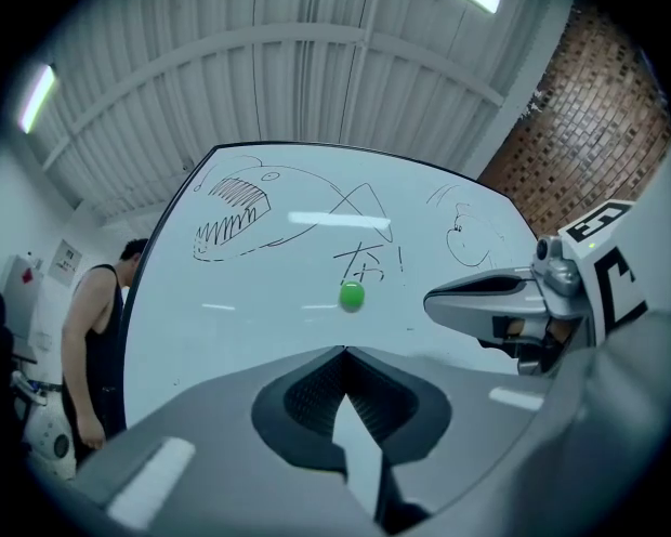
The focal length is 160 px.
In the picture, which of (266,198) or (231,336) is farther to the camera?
(266,198)

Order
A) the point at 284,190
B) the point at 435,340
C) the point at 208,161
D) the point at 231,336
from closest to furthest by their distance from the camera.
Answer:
the point at 231,336 < the point at 435,340 < the point at 284,190 < the point at 208,161

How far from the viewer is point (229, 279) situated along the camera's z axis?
194 millimetres

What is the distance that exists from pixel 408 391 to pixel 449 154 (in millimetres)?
2278

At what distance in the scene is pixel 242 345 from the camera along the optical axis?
16.2 cm

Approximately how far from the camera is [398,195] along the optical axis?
31.8cm

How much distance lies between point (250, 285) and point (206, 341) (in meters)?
0.088

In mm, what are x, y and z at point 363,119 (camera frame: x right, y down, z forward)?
(238, -1335, 1145)

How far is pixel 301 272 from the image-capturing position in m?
0.212

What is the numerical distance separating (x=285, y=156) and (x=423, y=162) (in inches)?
16.68

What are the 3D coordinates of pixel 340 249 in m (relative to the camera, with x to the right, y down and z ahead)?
(0.007, -0.028, 0.235)

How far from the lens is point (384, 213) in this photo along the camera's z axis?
0.284 m

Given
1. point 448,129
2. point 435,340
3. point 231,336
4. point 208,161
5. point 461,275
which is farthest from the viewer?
point 448,129

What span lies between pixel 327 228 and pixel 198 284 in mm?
202

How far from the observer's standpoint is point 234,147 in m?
0.347

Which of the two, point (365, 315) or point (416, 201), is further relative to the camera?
point (416, 201)

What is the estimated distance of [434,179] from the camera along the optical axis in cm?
39.0

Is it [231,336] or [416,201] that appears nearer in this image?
[231,336]

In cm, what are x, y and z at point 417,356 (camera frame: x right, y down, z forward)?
(10.2, 11.2, 17.8)

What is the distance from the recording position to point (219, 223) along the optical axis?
0.231 metres

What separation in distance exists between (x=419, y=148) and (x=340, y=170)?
1721 millimetres

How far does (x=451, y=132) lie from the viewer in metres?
1.159

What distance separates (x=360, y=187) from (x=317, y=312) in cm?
25.9
